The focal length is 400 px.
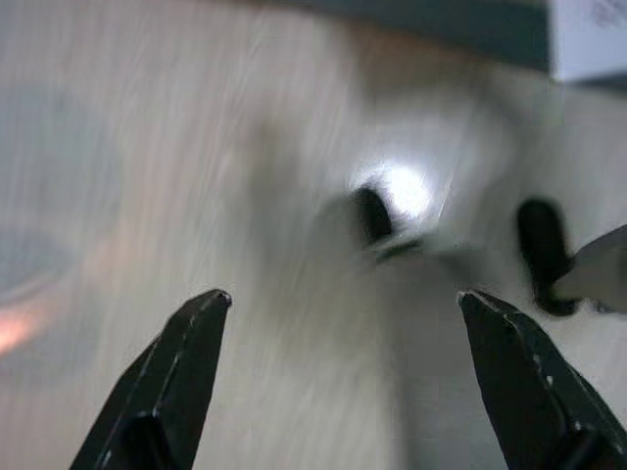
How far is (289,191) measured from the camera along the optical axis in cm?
62.2

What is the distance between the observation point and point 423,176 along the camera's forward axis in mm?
604

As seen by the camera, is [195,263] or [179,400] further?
[195,263]

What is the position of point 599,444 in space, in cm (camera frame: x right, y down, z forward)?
(4.6, 3.4, 6.5)

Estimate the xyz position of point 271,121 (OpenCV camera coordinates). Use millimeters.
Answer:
(-69, -172, 611)

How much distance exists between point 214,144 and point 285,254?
202 mm

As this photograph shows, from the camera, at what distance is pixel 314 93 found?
0.597 metres

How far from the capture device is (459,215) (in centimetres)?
60.5

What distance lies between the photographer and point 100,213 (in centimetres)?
62.4

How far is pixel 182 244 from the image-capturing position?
2.058 ft

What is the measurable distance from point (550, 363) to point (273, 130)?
57.8cm

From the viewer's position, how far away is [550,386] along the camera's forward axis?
7.3cm

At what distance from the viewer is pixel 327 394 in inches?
25.92

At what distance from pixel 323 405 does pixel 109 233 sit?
443 mm

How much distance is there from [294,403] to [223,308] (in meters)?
0.609

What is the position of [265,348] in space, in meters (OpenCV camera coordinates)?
(-0.084, 0.184, 0.650)

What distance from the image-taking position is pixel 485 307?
0.331 feet

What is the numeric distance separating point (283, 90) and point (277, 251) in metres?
0.245

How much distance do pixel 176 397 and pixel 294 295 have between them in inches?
22.29

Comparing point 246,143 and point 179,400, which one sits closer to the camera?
point 179,400

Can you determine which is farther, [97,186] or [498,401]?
[97,186]
